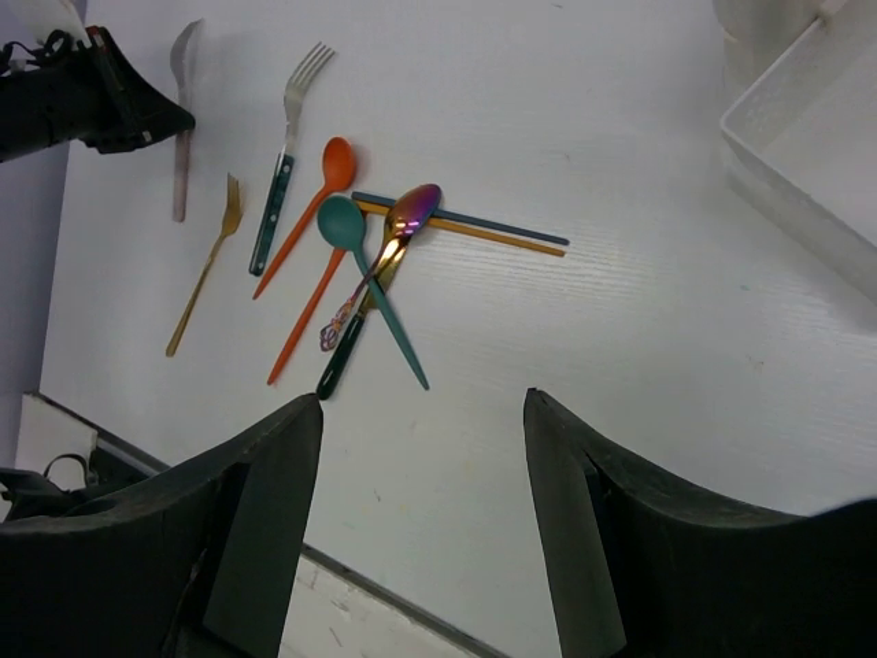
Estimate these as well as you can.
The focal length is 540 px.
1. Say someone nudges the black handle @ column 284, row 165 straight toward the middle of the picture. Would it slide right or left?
right
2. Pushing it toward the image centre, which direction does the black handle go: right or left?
right
